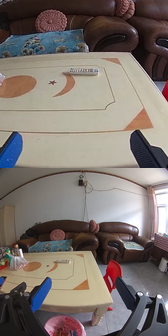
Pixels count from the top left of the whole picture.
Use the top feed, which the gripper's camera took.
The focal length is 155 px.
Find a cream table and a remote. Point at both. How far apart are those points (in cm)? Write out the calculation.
Cream table: pixel (52, 122), depth: about 47.5 cm
Remote: pixel (84, 71), depth: about 71.7 cm
Gap in the image plane: about 22.2 cm
Depth gap = 71.7 - 47.5 = 24.2 cm
Total distance = sqrt(gap in the image plane^2 + depth gap^2) = sqrt(22.2^2 + 24.2^2) = 32.8 cm
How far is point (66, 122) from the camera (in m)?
0.473
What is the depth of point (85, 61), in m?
0.855
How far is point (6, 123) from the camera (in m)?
0.468
